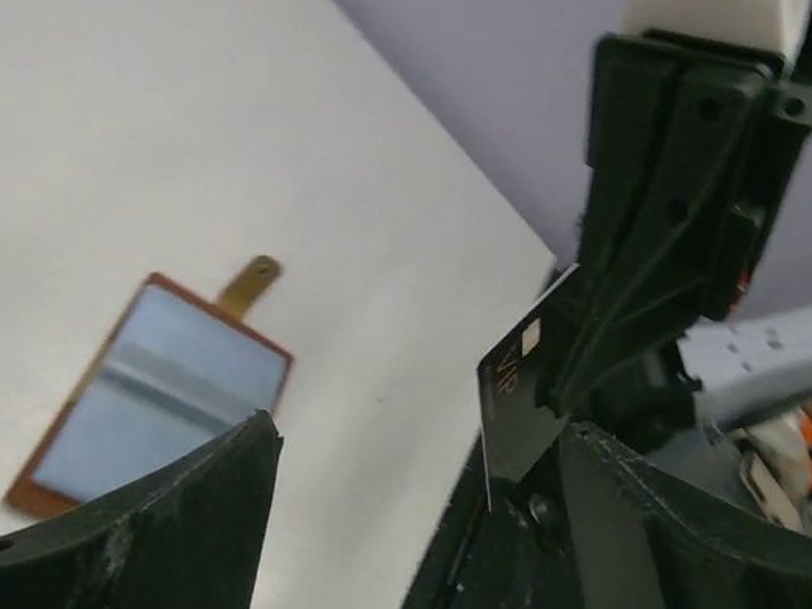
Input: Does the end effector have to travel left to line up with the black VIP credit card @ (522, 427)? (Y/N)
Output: N
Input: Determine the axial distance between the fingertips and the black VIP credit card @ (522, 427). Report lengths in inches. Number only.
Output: 1.6
